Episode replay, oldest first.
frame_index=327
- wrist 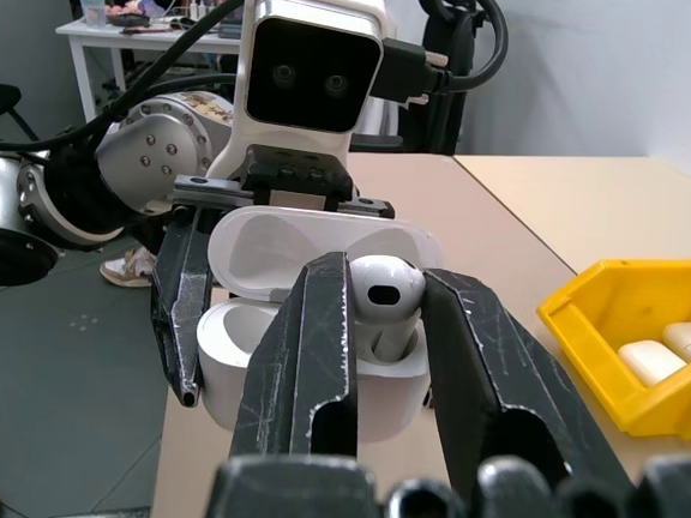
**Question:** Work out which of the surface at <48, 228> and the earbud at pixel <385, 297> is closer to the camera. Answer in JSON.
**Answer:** {"answer": "earbud at pixel <385, 297>"}

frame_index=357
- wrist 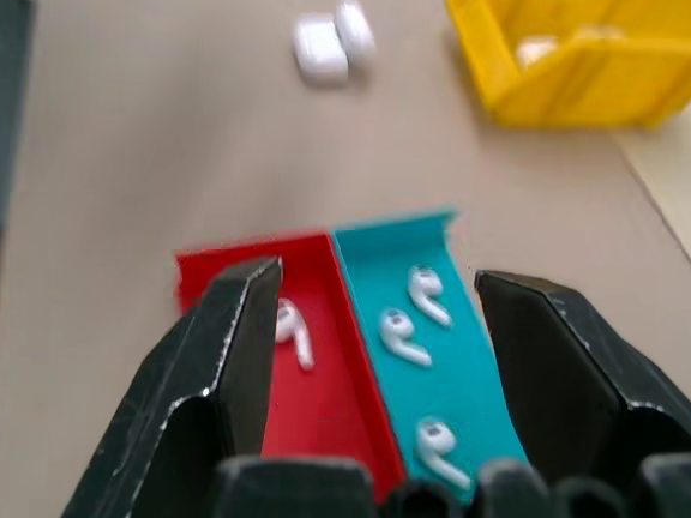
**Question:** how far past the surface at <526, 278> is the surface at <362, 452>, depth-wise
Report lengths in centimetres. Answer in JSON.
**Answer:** {"answer_cm": 12.7}

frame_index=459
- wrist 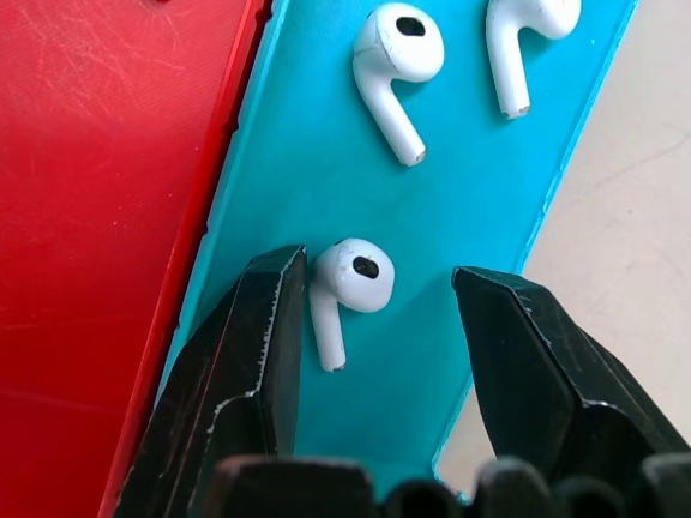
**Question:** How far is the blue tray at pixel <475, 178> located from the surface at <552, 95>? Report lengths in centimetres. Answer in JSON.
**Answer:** {"answer_cm": 2.5}

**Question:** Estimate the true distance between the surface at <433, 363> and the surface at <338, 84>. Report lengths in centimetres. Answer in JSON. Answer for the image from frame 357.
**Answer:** {"answer_cm": 20.9}

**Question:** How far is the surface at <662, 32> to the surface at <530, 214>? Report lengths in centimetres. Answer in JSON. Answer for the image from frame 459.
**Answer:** {"answer_cm": 5.1}

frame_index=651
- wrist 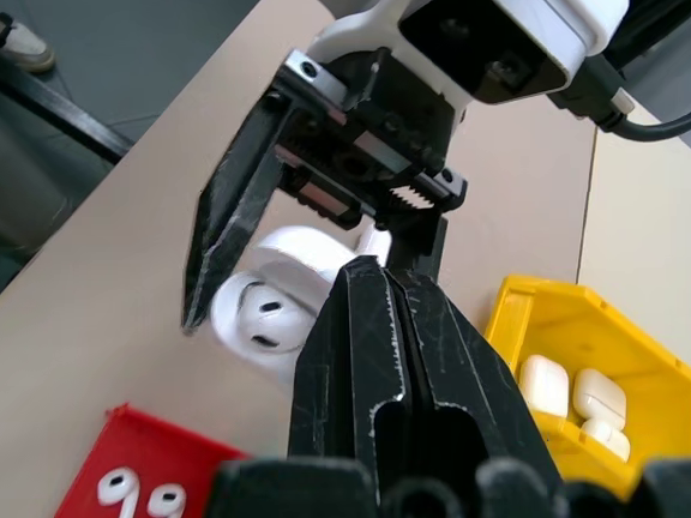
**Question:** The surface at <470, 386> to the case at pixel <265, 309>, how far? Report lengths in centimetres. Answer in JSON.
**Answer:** {"answer_cm": 6.7}

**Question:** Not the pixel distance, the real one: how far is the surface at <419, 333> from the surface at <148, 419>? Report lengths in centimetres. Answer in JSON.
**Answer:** {"answer_cm": 22.6}

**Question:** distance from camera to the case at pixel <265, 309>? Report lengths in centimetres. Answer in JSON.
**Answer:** {"answer_cm": 11.9}

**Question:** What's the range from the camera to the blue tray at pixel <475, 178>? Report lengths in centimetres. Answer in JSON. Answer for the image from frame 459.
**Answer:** {"answer_cm": 10.4}

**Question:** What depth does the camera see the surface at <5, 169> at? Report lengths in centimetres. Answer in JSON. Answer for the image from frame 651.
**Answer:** {"answer_cm": 38.5}

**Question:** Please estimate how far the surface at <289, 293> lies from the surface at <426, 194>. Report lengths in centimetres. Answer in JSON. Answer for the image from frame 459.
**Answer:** {"answer_cm": 3.9}

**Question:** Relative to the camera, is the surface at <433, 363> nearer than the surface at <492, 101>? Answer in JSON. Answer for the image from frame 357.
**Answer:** {"answer": true}

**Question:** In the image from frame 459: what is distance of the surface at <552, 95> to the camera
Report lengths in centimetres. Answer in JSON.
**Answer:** {"answer_cm": 10.4}

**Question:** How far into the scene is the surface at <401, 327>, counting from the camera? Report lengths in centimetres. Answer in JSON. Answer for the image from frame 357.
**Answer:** {"answer_cm": 24.1}

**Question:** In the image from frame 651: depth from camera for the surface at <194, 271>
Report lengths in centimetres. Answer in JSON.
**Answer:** {"answer_cm": 12.4}

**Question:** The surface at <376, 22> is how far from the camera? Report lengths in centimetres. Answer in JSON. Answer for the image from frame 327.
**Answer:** {"answer_cm": 14.5}

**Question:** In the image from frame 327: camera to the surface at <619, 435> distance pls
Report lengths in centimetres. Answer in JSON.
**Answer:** {"answer_cm": 30.5}

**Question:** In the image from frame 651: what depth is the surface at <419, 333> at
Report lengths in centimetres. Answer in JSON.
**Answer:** {"answer_cm": 6.9}

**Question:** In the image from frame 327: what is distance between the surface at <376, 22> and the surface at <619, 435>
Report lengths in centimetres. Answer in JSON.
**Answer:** {"answer_cm": 29.9}

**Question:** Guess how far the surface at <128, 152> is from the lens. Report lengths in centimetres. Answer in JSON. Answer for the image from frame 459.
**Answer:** {"answer_cm": 9.3}

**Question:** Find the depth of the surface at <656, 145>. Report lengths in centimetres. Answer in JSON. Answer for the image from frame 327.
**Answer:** {"answer_cm": 79.1}

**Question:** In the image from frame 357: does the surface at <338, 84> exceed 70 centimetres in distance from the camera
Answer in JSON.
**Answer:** {"answer": false}

